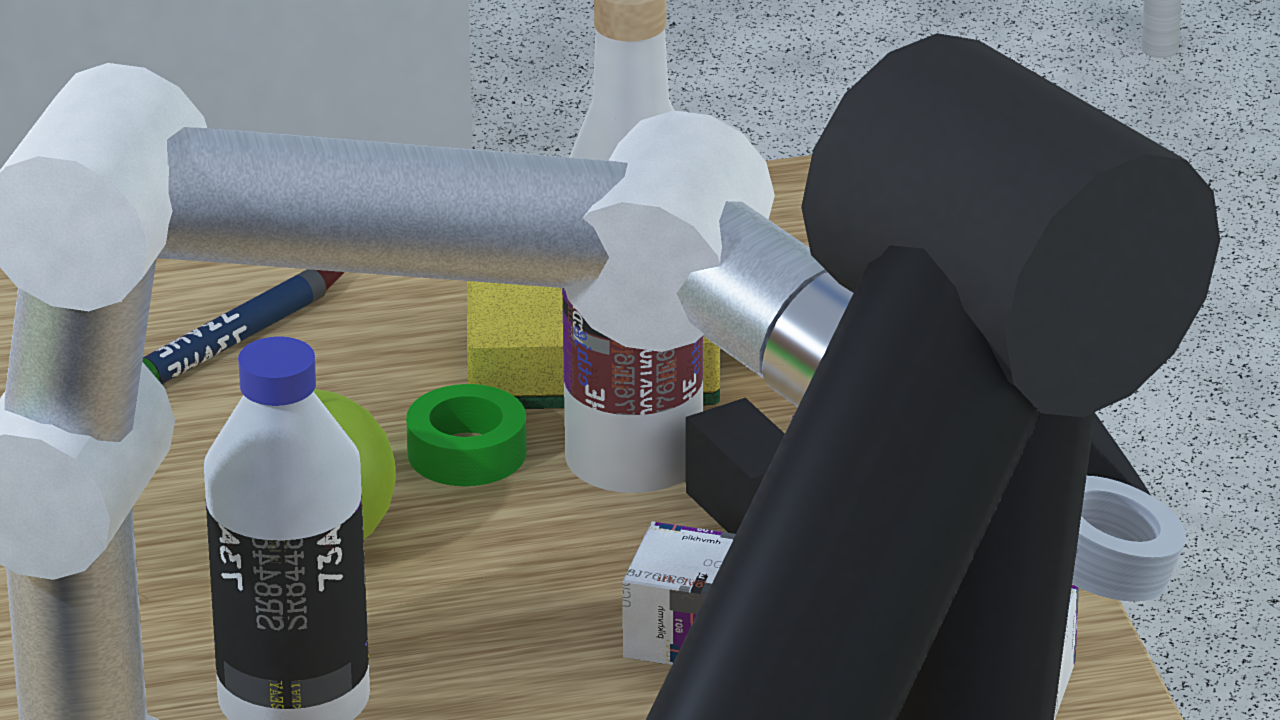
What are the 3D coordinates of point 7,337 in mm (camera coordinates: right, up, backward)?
(-285, 10, -2427)

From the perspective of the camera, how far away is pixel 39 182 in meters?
1.916

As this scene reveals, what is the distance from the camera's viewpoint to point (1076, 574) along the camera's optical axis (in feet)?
6.205

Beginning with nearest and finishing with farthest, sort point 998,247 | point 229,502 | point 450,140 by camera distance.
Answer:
point 998,247 < point 229,502 < point 450,140

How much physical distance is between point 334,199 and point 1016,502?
0.369m

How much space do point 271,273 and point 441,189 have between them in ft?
1.694

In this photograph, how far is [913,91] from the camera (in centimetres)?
165.9

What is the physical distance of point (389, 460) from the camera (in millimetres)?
2263

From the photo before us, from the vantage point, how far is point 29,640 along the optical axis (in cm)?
204.7

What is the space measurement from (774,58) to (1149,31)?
278mm

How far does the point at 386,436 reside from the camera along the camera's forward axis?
227.1 cm

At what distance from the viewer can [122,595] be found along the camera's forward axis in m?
2.042

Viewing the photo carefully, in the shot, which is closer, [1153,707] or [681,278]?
[681,278]

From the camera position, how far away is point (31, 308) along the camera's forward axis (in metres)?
1.964

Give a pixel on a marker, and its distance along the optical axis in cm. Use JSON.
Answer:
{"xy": [239, 323], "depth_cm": 241.3}

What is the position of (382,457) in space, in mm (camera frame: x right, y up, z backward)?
(-108, -41, -2257)

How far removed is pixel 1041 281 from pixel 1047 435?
0.075 metres

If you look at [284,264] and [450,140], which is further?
[450,140]
